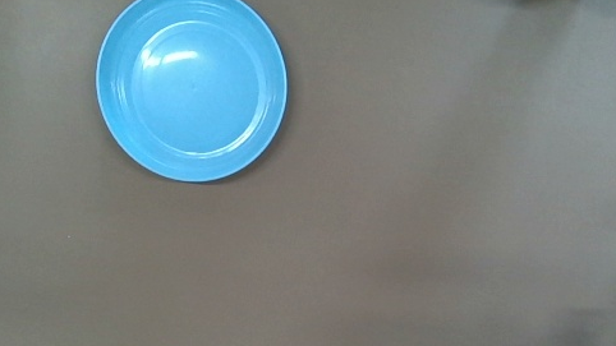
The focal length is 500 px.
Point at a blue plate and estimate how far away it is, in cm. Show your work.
Location: (192, 74)
Edges: (107, 125), (275, 41)
Size in pixels = sqrt((275 - 107)^2 + (125 - 41)^2) = 188 px
True size ≈ 19.9 cm
Depth = focal length * true size / size in pixels = 500 * 19.9 / 188 = 52.9 cm
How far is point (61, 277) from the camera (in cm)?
58.2
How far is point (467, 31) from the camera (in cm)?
53.0
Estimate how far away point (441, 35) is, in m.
0.530
